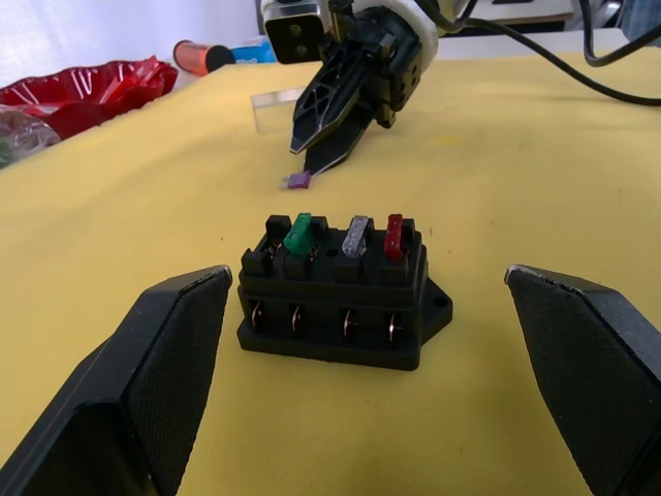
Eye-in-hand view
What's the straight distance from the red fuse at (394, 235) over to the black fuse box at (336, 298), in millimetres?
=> Just about 28 mm.
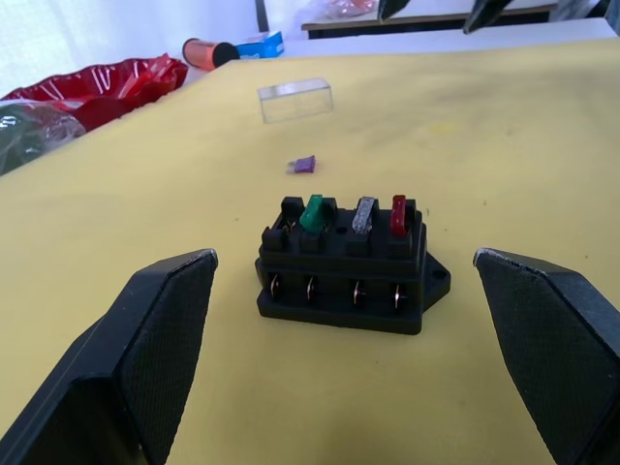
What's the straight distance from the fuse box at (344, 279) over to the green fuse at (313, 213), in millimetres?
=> Just about 28 mm.
